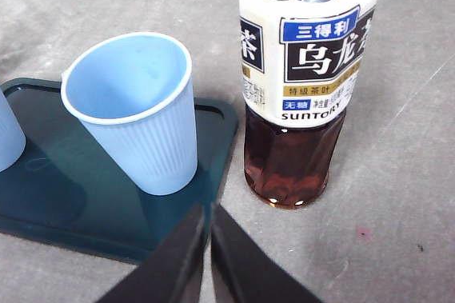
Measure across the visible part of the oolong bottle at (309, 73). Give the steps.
True size ≈ 5.9 cm
Edge pixels: (242, 73), (357, 73)
Apparent size = 357 − 242 = 115 px
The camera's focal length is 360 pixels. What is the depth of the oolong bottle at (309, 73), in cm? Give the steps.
Distance = focal length × true size / apparent size = 360 × 5.9 / 115 = 18.5 cm
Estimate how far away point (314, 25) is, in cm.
15.0
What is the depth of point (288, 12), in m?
0.150
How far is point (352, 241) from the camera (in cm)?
25.9
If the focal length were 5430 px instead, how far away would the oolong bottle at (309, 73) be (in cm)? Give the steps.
Distance = focal length × true size / apparent size = 5430 × 5.9 / 115 = 278.6 cm
